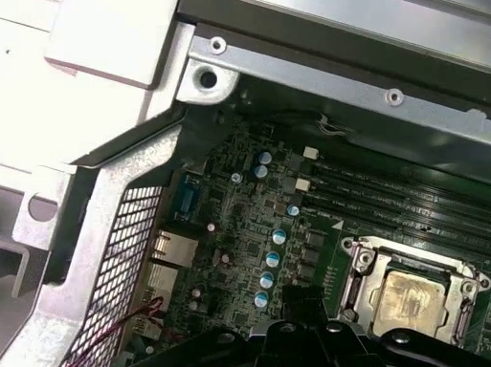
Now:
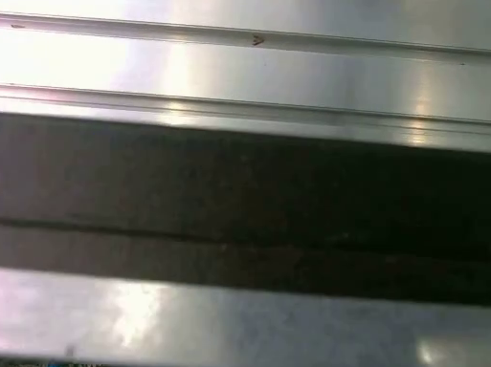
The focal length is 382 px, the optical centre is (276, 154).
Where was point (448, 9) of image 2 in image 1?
out of view
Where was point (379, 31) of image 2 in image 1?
out of view
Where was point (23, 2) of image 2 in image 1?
out of view
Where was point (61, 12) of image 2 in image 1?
[294, 6]
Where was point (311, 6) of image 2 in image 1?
[476, 39]
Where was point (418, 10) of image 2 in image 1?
out of view
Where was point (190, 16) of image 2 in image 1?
[388, 29]
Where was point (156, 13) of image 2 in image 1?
[363, 21]
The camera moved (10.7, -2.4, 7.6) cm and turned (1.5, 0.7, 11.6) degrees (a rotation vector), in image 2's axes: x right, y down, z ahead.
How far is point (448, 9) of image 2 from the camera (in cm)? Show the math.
Match in image 1: out of view, so can't triangulate
Depth ≈ 20.8 cm
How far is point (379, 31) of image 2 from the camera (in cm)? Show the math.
Match in image 1: out of view, so can't triangulate
Depth ≈ 20.7 cm
